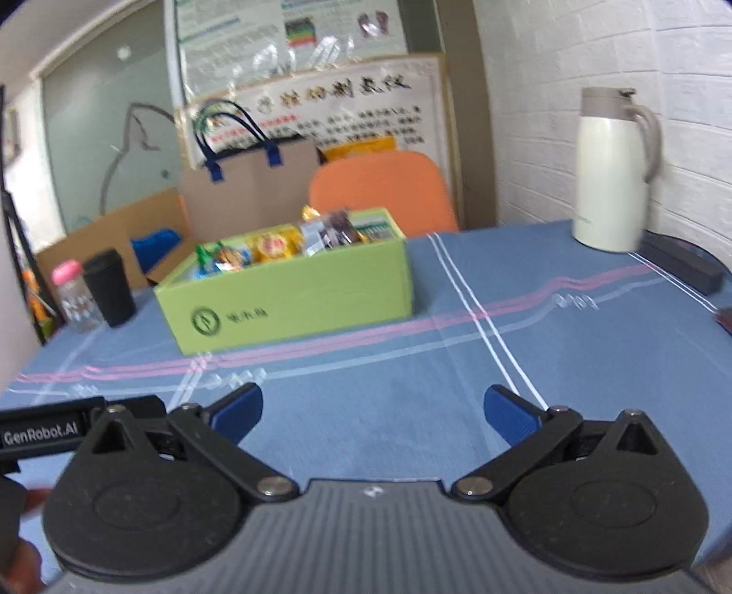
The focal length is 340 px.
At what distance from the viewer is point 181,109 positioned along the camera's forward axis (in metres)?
0.94

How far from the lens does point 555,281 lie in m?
0.39

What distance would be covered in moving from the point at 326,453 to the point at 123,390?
0.28m

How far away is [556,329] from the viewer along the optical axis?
0.31 m

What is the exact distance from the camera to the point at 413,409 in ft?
0.83

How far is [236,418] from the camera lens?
0.332 ft

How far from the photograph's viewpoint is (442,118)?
1043 mm

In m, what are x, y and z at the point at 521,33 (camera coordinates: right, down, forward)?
(0.382, -0.723, 0.631)

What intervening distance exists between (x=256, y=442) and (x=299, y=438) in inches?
1.42

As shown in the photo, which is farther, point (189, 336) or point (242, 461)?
point (189, 336)

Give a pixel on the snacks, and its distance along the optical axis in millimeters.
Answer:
(274, 249), 369 millimeters

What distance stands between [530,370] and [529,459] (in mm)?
222

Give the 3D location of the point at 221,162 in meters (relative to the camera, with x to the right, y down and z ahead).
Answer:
(-0.447, -0.408, 0.844)

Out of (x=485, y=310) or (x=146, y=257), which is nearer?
(x=485, y=310)

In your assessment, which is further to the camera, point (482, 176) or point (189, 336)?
point (482, 176)

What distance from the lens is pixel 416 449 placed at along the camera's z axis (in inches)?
8.54

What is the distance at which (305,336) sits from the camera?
0.36 metres

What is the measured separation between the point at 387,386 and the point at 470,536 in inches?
9.40
